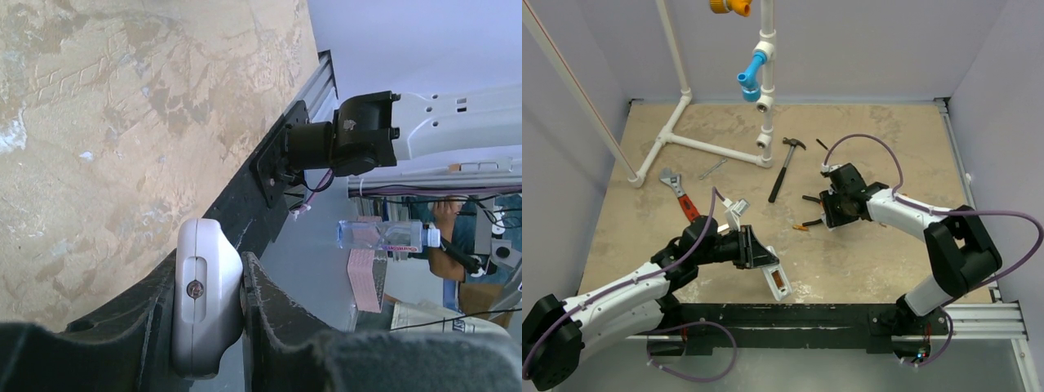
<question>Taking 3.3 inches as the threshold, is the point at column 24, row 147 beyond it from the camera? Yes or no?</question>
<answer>Yes</answer>
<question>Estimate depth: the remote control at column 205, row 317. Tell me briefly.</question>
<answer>Roughly 3.9 inches.</answer>
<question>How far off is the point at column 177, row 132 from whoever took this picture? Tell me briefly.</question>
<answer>Approximately 11.7 inches.</answer>
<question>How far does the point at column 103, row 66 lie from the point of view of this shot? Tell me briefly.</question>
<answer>That's 9.1 inches.</answer>
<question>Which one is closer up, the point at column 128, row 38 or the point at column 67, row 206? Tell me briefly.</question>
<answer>It looks like the point at column 67, row 206 is nearer.</answer>
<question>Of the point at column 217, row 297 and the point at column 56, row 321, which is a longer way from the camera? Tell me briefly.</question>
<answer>the point at column 56, row 321</answer>
